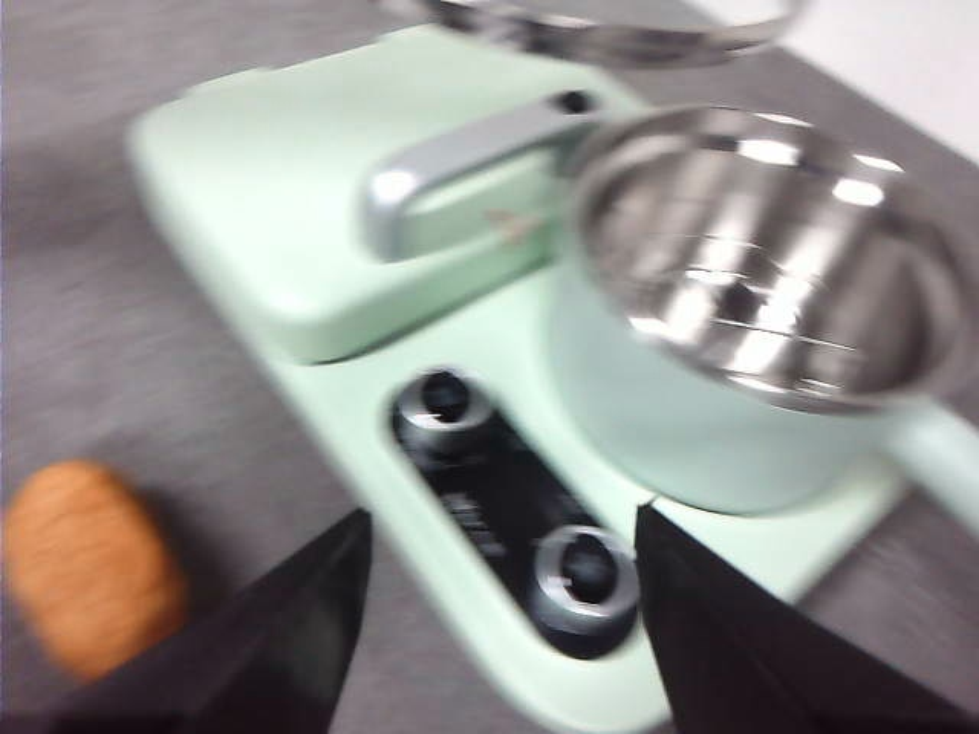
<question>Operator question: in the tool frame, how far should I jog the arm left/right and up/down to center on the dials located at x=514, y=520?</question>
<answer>right 0.4 cm, then down 8.2 cm</answer>
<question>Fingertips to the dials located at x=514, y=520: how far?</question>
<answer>14.9 cm</answer>
